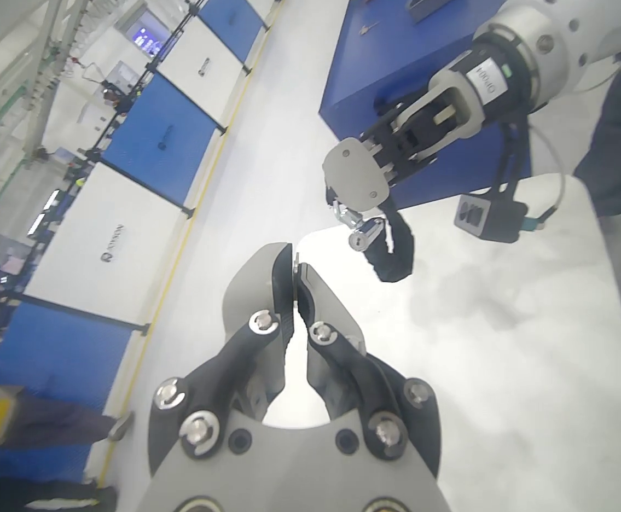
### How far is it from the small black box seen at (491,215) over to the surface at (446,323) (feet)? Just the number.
0.9

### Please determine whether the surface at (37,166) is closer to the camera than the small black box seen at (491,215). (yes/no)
no

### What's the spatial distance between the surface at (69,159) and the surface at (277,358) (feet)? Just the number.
17.7

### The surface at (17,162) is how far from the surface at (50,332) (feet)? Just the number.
11.7

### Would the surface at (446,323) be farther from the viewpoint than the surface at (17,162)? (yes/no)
no

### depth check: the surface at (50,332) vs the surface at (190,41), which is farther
surface at (190,41)

